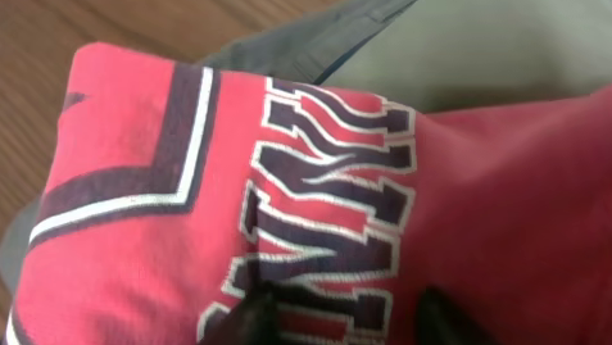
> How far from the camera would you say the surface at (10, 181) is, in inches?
9.2 inches
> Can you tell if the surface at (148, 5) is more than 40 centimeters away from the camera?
No
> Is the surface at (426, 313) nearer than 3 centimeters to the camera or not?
No
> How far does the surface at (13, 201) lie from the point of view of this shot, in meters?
0.228 meters
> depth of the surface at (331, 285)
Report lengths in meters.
0.084 meters
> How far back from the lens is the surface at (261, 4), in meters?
0.290 meters
